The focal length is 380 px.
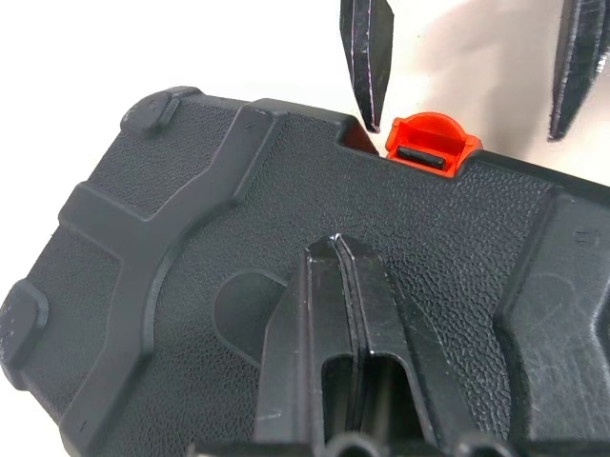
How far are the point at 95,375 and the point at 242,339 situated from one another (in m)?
0.053

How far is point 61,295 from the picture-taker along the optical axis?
14.1cm

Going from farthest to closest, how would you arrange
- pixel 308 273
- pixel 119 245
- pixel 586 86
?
1. pixel 119 245
2. pixel 586 86
3. pixel 308 273

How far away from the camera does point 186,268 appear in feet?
0.403

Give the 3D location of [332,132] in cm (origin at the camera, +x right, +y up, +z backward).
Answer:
(0.9, 3.1, -12.1)

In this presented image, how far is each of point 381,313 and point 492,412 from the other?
4.3 cm

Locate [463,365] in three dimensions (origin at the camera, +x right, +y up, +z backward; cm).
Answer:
(3.8, -3.2, -8.9)

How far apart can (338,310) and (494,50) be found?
160mm

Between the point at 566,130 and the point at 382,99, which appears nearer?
the point at 566,130

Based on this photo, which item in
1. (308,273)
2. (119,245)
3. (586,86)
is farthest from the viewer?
(119,245)

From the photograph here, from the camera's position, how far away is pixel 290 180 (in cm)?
12.0

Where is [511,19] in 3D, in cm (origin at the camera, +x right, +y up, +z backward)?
(9.4, 9.6, -17.0)

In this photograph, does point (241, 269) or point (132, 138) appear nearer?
point (241, 269)

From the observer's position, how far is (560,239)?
3.55 inches

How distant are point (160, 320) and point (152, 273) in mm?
16

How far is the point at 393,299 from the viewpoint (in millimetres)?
70

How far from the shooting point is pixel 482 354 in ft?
0.289

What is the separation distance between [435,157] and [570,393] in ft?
0.232

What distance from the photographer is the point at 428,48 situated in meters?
0.179

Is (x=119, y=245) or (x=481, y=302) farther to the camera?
(x=119, y=245)

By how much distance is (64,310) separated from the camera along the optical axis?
0.138 metres

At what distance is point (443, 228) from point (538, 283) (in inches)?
1.01

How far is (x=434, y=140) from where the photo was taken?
12.1 cm
